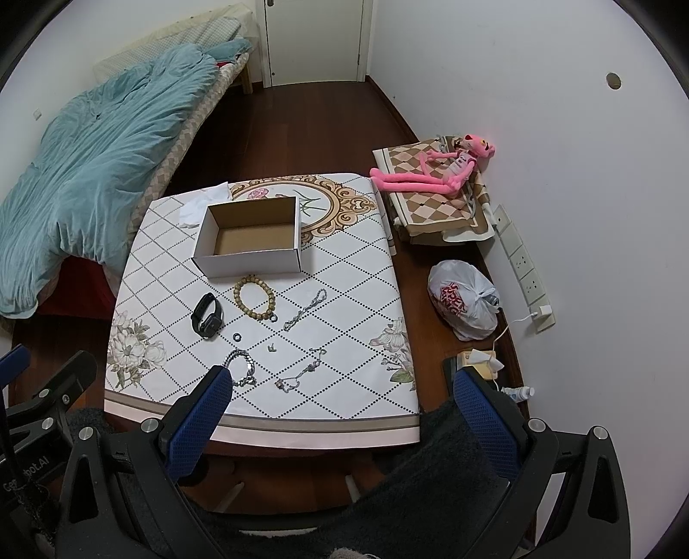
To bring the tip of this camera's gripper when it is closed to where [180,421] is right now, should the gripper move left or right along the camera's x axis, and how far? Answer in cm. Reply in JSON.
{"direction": "left", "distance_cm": 5.5}

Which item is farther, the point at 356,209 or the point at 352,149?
the point at 352,149

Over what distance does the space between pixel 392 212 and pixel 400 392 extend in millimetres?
685

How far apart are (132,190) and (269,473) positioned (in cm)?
89.0

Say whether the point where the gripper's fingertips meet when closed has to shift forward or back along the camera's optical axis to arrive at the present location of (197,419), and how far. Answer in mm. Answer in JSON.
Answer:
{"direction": "back", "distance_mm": 54}

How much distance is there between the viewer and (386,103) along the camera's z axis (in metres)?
1.609

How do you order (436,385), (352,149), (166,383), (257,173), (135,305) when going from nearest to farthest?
1. (166,383)
2. (135,305)
3. (436,385)
4. (257,173)
5. (352,149)

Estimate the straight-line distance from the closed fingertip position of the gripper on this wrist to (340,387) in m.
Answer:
0.266

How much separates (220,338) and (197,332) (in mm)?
41

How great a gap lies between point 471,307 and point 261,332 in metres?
0.618

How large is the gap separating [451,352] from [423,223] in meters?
0.447

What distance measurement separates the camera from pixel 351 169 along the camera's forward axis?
4.111 feet

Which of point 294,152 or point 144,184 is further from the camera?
point 294,152

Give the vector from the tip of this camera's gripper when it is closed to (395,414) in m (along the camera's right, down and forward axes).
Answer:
(0.077, 0.144, 0.229)

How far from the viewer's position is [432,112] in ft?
3.457

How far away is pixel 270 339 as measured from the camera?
0.402 meters

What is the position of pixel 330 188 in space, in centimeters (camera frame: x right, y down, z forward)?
(-2.6, -23.0, 55.5)

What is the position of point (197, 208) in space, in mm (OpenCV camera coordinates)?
(-327, -189, 512)

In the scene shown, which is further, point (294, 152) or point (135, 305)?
point (294, 152)

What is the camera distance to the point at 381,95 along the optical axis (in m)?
1.658

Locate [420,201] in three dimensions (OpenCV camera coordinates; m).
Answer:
(0.274, -0.321, 0.864)

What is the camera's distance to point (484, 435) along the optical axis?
0.252ft

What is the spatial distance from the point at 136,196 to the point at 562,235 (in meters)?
1.114

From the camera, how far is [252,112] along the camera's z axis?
1560mm

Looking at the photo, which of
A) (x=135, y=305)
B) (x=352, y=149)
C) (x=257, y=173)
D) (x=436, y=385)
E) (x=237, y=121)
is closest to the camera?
(x=135, y=305)

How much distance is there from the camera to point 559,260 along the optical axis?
543 mm

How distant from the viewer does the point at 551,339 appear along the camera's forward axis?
0.594 m
